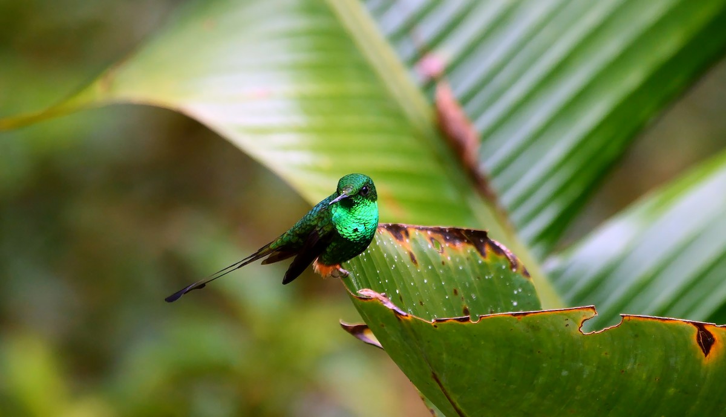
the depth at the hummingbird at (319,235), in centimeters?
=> Maybe 42.4 cm.
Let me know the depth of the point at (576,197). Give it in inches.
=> Its depth is about 21.5 in.
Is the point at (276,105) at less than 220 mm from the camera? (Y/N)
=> N.
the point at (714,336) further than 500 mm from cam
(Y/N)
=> N.
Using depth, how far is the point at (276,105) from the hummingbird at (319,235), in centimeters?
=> Roughly 12.0 cm in a straight line.
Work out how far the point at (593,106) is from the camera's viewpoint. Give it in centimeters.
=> Estimated at 55.1 cm.
